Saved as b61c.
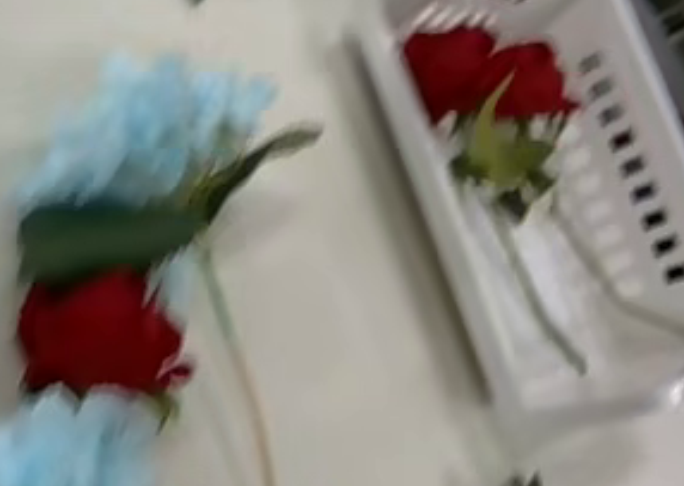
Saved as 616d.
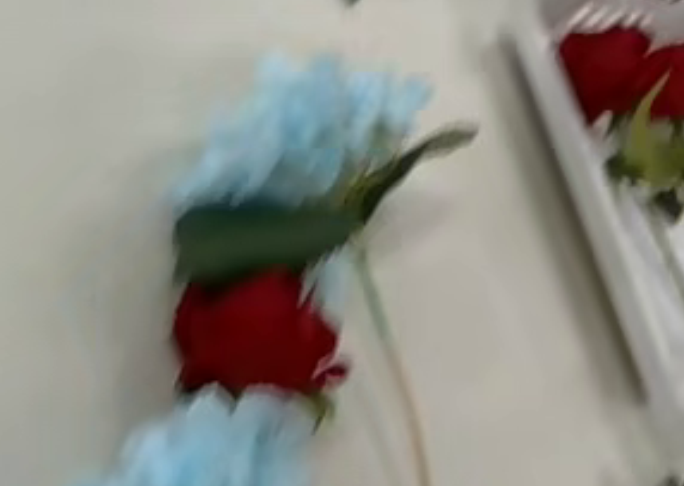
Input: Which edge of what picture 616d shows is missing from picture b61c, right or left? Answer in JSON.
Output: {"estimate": "left"}
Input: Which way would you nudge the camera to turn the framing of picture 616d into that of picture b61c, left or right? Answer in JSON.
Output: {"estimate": "right"}
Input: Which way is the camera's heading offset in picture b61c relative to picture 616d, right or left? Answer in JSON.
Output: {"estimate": "right"}
